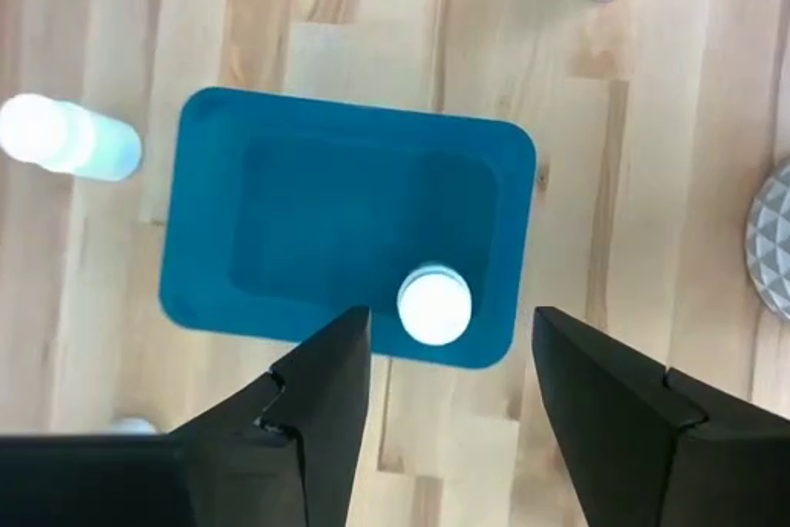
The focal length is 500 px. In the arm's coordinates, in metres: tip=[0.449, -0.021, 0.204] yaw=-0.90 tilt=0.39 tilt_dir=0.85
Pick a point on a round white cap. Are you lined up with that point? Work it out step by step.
Round white cap: pixel (434, 297)
Spot straight below the gripper: (457, 293)
Offset right in the image: about -0.012 m
Offset up in the image: about -0.002 m
Image right, in the arm's axes = (cos(yaw), sin(yaw)) = (cos(-0.90), sin(-0.90)) = (0.622, -0.783)
Image up, in the arm's axes = (-sin(yaw), cos(yaw)) = (0.783, 0.622)
Move = offset right * image right + offset up * image up = -0.012 * (0.622, -0.783) + (-0.002) * (0.783, 0.622) = (-0.009, 0.008) m
Target = tip + move = (0.449, -0.021) + (-0.009, 0.008) = (0.440, -0.013) m
Distance to move = sqrt((-0.009)^2 + 0.008^2) = 0.012 m
Lined up (within 0.02 m)? 0.012 < 0.02, so yes
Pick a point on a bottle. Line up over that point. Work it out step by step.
Bottle: pixel (55, 135)
Spot straight below the gripper: (457, 293)
Offset right in the image: about -0.209 m
Offset up in the image: about 0.081 m
Image right, in the arm's axes = (cos(yaw), sin(yaw)) = (cos(-0.90), sin(-0.90)) = (0.622, -0.783)
Image up, in the arm's axes = (-sin(yaw), cos(yaw)) = (0.783, 0.622)
Move = offset right * image right + offset up * image up = -0.209 * (0.622, -0.783) + 0.081 * (0.783, 0.622) = (-0.067, 0.214) m
Target = tip + move = (0.449, -0.021) + (-0.067, 0.214) = (0.382, 0.193) m
Distance to move = sqrt((-0.067)^2 + 0.214^2) = 0.224 m
Lined up to begin with (within 0.02 m)? 0.224 >= 0.02, so no
